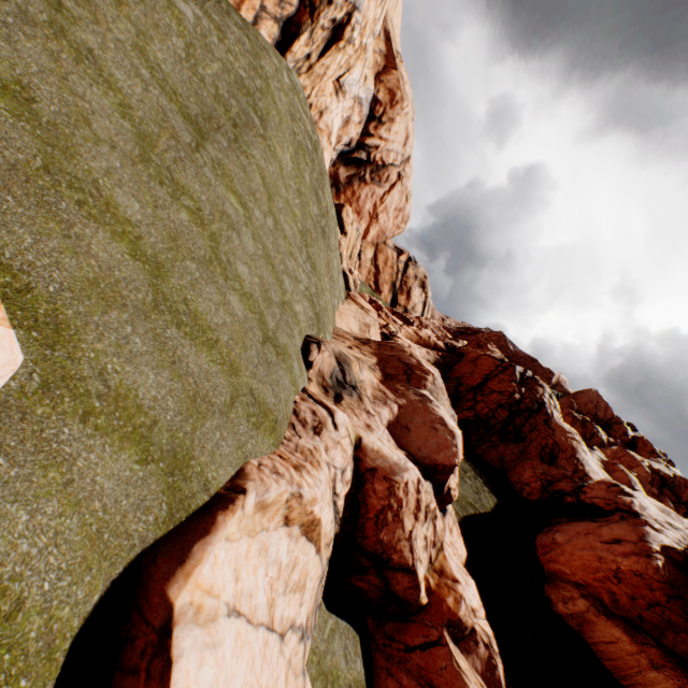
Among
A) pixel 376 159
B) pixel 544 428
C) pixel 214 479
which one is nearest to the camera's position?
pixel 214 479

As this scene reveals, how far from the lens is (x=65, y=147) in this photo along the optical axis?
715 centimetres

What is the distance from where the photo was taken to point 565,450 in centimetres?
3384

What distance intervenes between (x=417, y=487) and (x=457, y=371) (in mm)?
28716

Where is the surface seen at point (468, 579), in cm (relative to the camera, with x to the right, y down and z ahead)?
(580, 1102, 1606)

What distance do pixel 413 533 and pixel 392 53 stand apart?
50.4 metres

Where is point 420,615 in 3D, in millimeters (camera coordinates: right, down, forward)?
(3067, 10831, 13727)

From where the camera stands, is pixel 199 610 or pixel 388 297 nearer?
pixel 199 610

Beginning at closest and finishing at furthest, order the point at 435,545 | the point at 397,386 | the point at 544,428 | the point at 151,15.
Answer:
the point at 151,15
the point at 435,545
the point at 397,386
the point at 544,428

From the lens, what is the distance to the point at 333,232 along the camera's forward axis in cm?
2802

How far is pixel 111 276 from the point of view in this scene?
22.9 ft

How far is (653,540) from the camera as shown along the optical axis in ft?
70.7

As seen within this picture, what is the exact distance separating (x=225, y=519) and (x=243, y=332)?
5527mm

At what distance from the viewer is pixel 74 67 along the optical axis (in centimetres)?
820

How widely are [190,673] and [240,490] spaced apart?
3.15m

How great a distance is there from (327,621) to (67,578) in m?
9.97

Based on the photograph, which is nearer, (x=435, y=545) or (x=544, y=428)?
(x=435, y=545)

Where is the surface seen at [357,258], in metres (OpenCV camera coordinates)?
(2.25, -14.32, 57.62)

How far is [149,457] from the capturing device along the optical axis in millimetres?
6434

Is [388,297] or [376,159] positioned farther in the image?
[388,297]

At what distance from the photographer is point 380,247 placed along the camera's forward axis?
61.2 meters

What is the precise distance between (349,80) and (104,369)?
41034 millimetres

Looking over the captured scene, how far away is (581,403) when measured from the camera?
64.6 meters
